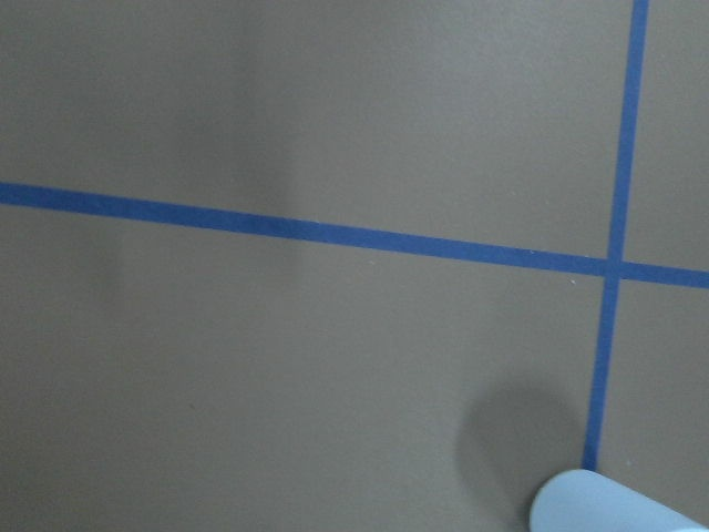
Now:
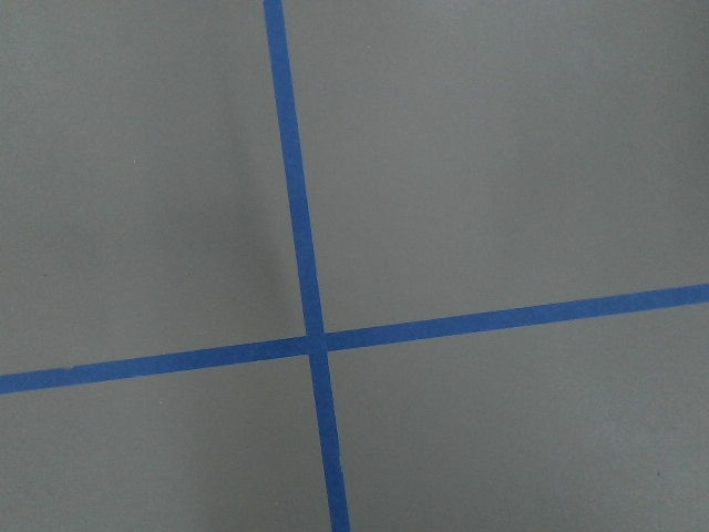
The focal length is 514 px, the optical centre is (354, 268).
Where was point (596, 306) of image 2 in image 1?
[161, 214]
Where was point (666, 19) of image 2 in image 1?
out of view
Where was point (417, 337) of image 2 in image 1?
out of view
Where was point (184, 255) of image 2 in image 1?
out of view
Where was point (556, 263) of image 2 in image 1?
[126, 155]
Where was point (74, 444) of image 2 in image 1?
out of view
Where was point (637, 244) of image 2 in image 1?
[222, 160]
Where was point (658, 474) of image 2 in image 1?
[189, 409]
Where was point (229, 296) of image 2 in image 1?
out of view
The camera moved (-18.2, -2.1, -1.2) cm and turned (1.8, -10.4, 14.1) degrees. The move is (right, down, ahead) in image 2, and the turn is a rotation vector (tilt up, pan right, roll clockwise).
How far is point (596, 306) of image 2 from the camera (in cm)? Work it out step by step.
Match in image 1: (161, 214)
Lens distortion: small
Without the rotation = (161, 214) rotated by (-1.8, 10.4, -14.1) degrees = (256, 267)
Disparity in x = 256 - 596 = -340 px
Pixels from centre = 256 - 354 = -98 px
Depth = (focal length × move right - pixels from centre × move ahead) / disparity = (514 × (-18.2) - (-98) × (-1.2)) / (-340) = (-9354.8 - 117.6) / (-340) = -9472.4 / (-340) = 27.9 cm
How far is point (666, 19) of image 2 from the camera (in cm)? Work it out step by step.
Match in image 1: out of view, so can't triangulate
Depth by eye ≈ 27.6 cm
